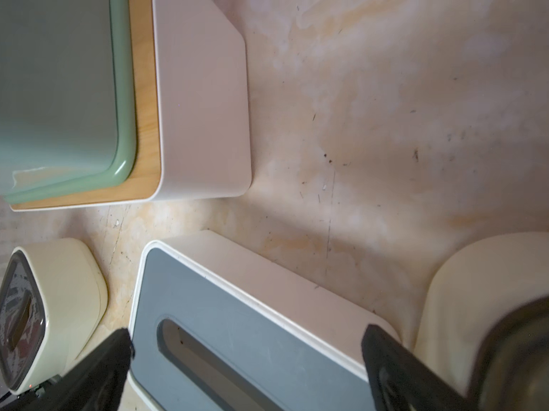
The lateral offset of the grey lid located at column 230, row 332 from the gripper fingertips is 0.008 m to the left.
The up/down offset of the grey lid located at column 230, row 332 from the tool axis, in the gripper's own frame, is 0.042 m down.
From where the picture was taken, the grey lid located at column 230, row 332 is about 0.149 m away.
